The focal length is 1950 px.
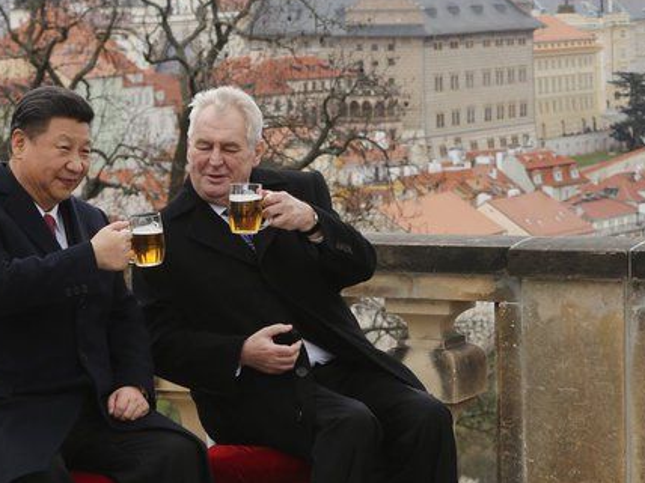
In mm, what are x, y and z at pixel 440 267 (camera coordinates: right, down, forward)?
(261, 57, 4312)

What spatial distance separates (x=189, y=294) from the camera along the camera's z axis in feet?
12.8

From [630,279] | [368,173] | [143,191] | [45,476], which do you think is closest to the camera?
[45,476]

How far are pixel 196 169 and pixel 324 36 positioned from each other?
21644mm

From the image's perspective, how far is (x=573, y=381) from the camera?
4.28 m

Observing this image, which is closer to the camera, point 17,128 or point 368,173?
point 17,128

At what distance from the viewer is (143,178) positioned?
1054 inches

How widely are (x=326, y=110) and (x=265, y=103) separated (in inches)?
181

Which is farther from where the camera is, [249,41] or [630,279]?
[249,41]

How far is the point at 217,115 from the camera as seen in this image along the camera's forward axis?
381cm

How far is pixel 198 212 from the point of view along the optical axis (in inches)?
153

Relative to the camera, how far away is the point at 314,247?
386cm

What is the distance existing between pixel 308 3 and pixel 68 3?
4353 millimetres

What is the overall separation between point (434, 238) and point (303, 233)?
577 millimetres

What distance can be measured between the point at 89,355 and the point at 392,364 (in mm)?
619

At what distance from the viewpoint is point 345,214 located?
24252mm

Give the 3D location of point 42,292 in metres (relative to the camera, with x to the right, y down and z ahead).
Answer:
(-0.50, 0.09, 3.52)

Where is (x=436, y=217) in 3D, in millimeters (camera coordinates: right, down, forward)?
(3490, -738, 59904)

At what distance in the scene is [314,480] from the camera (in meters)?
3.68

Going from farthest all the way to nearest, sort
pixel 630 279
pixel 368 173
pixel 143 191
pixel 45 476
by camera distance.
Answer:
pixel 368 173, pixel 143 191, pixel 630 279, pixel 45 476

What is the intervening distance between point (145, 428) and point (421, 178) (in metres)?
38.7

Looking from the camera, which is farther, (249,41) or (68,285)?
(249,41)

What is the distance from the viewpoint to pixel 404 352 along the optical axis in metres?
4.42
